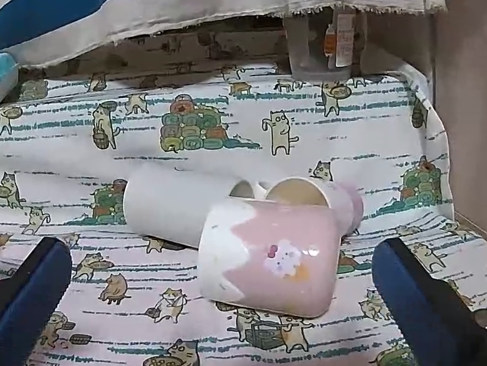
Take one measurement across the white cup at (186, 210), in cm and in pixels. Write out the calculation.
Real size ≈ 7.3 cm
Endpoints: (181, 244), (193, 172)
Size in the image = √((193 − 181)² + (244 − 172)²) = 73 px
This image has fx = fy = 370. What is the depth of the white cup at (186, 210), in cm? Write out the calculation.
Depth = focal length × real size / size in the image = 370 × 7.3 / 73 = 37.0 cm
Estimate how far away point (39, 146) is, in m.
0.401
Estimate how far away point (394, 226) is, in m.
0.398
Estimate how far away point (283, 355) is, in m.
0.212
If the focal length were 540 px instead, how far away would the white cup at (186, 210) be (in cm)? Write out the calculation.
Depth = focal length × real size / size in the image = 540 × 7.3 / 73 = 54.0 cm
